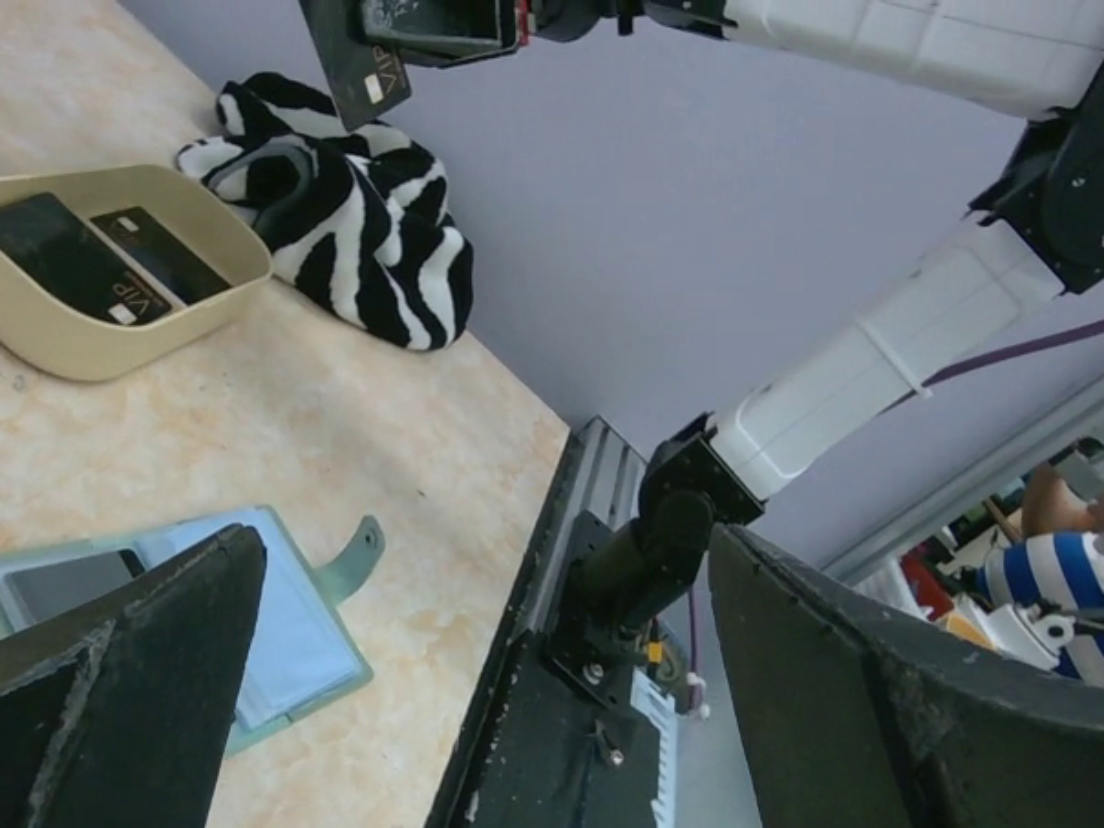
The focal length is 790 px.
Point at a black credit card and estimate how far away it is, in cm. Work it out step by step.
Position in the image: (33, 229)
Endpoints: (8, 205), (140, 324)
Apparent size = √((140 − 8)² + (324 − 205)²) = 178 px
True size ≈ 8.2 cm
Distance = focal length × true size ÷ apparent size = 790 × 8.2 ÷ 178 = 36.4 cm
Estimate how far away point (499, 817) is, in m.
0.38
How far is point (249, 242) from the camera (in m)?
0.50
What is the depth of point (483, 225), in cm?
81.0
